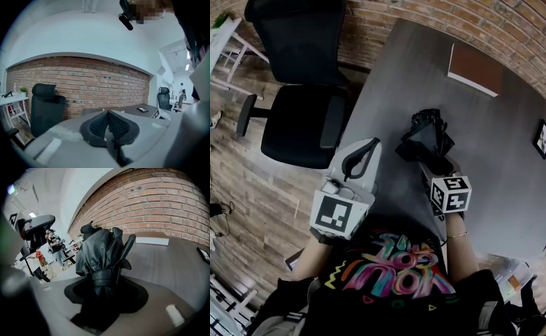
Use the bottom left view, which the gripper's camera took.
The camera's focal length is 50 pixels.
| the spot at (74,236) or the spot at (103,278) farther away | the spot at (74,236) |
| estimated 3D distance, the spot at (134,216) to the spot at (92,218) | 67 cm |
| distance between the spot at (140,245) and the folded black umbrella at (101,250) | 29 cm |
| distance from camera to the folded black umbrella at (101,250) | 9 cm |
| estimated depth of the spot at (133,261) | 20 cm |
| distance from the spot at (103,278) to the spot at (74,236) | 275 cm |
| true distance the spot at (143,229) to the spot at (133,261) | 38 cm |
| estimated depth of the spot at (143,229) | 38 cm |
